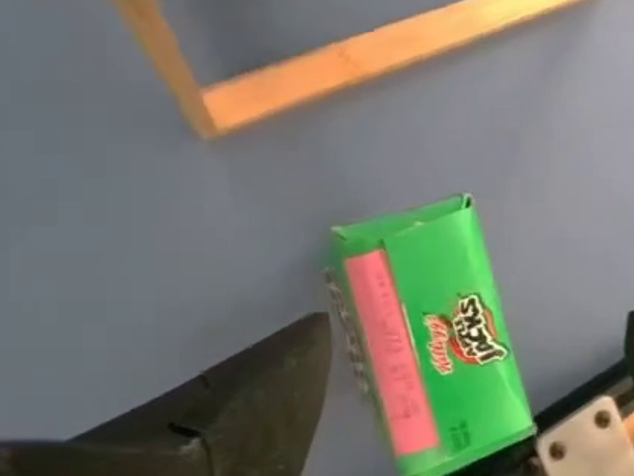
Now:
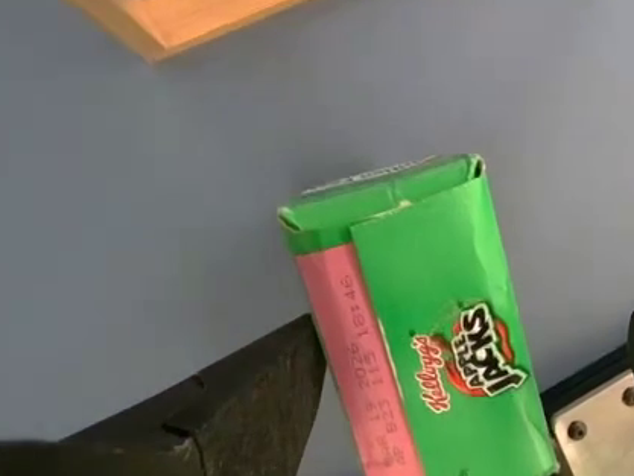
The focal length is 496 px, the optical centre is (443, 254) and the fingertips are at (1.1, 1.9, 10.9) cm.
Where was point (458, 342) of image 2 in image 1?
[457, 322]
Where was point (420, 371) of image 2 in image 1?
[431, 342]
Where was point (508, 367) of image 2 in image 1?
[493, 343]
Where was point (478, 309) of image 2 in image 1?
[471, 298]
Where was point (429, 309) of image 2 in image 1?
[437, 296]
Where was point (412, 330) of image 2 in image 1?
[425, 311]
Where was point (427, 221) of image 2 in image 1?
[435, 235]
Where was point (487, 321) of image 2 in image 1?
[477, 308]
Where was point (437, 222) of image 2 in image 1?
[441, 236]
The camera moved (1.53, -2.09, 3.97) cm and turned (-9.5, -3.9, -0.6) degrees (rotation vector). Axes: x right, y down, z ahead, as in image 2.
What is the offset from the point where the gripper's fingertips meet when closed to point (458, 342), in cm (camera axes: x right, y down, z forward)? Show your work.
Same point in image 1: (457, 322)
Lens distortion: small
Without the rotation = (457, 322) rotated by (9.5, 3.9, 0.6) degrees = (490, 240)
Parallax in y = 240 - 342 = -102 px
Pixels from centre = 240 - 254 = -14 px
Depth = (focal length * move down - pixels from centre * move ahead) / parallax = (496 * (-2.09) - (-14) * 3.97) / (-102) = (-1036.64 - (-55.58)) / (-102) = -981.06 / (-102) = 9.6 cm
Right of the camera = (x - centre x) * depth / focal length = (458 - 443) * 9.6 / 496 = 0.3 cm
Down from the camera = (y - centre y) * depth / focal length = (342 - 254) * 9.6 / 496 = 1.7 cm
From the fingertips = (right, down, depth) - fingertips = (0.3, 1.7, 9.6) - (1.1, 1.9, 10.9) = (-0.8, -0.2, -1.3) cm
Is that point where the fingertips would close? yes
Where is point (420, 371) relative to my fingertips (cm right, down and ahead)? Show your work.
Same point in image 1: (431, 342)
Lens distortion: small
Without the rotation = (431, 342) rotated by (9.5, 3.9, 0.6) degrees = (464, 259)
Parallax in y = 259 - 371 = -112 px
Pixels from centre = 259 - 254 = 5 px
Depth = (focal length * move down - pixels from centre * move ahead) / parallax = (496 * (-2.09) - 5 * 3.97) / (-112) = (-1036.64 - 19.85) / (-112) = -1056.49 / (-112) = 9.4 cm
Right of the camera = (x - centre x) * depth / focal length = (420 - 443) * 9.4 / 496 = -0.4 cm
Down from the camera = (y - centre y) * depth / focal length = (371 - 254) * 9.4 / 496 = 2.2 cm
From the fingertips = (right, down, depth) - fingertips = (-0.4, 2.2, 9.4) - (1.1, 1.9, 10.9) = (-1.5, 0.3, -1.5) cm
Is that point where the fingertips would close? yes
